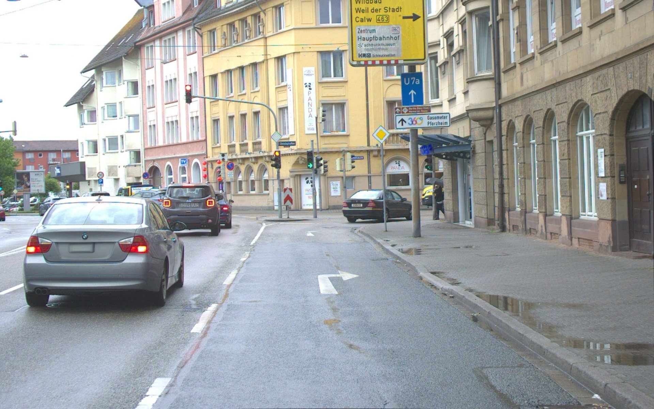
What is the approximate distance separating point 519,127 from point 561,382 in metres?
21.9

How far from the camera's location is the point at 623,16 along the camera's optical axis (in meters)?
20.3

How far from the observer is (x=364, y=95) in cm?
7197

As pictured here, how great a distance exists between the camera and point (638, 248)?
2082cm

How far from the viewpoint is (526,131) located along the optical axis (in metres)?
30.7

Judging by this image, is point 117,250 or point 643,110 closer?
point 117,250

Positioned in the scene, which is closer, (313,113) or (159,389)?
(159,389)

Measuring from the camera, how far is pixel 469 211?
4136cm

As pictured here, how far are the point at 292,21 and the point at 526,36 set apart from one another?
45.8m

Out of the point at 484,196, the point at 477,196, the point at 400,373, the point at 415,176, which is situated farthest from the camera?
the point at 415,176

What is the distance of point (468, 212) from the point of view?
41.5 m

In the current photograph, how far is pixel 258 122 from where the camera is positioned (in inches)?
3107

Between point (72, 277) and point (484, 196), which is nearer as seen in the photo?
point (72, 277)

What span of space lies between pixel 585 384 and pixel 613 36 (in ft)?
43.3

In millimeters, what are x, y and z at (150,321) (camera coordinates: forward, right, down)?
(13268, -1989, 1373)

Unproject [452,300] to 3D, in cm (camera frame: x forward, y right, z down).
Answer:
(1552, 170, 132)

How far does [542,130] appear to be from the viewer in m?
28.5

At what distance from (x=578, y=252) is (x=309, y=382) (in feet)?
46.3

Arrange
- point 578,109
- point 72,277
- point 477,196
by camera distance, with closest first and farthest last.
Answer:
point 72,277 < point 578,109 < point 477,196

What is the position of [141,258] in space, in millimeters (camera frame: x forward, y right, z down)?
(13836, -2179, 683)

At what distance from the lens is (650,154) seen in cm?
2015

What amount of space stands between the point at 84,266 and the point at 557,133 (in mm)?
15131

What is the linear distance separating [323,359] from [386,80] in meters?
62.0
